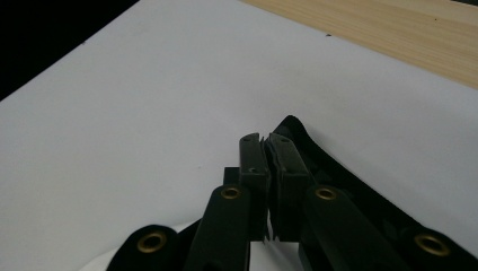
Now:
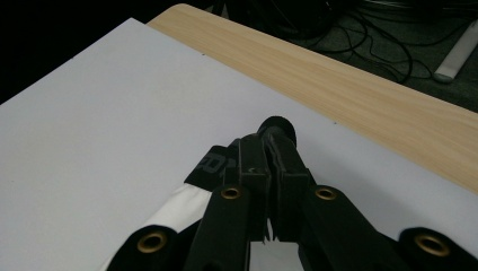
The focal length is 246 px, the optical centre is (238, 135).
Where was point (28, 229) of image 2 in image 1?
out of view
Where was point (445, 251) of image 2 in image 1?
on the gripper
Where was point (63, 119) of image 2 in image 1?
[68, 159]
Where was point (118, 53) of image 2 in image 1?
[159, 34]
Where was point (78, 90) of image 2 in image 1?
[93, 102]
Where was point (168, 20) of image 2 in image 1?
out of view
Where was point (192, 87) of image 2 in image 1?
[327, 106]
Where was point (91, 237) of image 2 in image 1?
out of view
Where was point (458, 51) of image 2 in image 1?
out of view
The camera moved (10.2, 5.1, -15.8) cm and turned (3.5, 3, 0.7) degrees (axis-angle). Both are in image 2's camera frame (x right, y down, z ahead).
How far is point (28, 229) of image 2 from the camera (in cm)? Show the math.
Same point in image 1: out of view, so can't triangulate
Depth ≈ 23.8 cm
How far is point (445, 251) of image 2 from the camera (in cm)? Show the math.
Same point in image 1: it moves with the camera, so can't triangulate
Depth ≈ 5.2 cm
